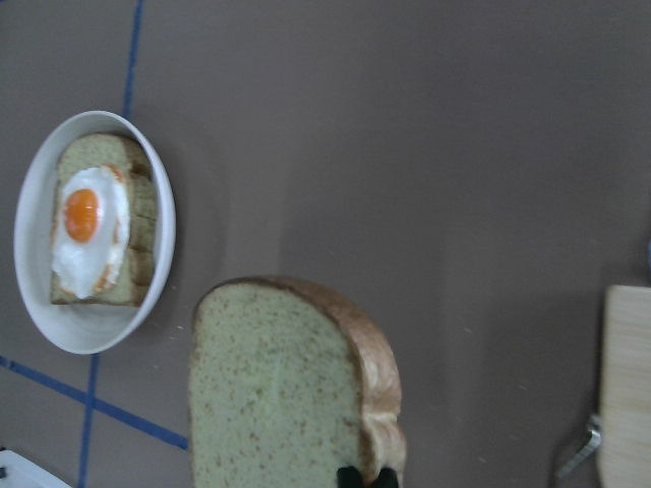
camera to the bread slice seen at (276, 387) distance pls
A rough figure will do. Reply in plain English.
Judging by eye, the bread slice seen at (276, 387) is 15 centimeters from the camera.

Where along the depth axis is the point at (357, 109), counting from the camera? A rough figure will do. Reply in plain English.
The z-distance from the camera to the point at (357, 109) is 31 centimeters.

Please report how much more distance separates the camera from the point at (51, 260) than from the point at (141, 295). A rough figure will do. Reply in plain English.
Along the optical axis, the point at (51, 260) is offset behind the point at (141, 295) by 7 centimeters.

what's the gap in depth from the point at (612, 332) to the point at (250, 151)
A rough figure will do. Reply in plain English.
Along the depth axis, the point at (250, 151) lies beyond the point at (612, 332) by 14 centimeters.

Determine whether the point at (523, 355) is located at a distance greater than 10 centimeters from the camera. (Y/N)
Y

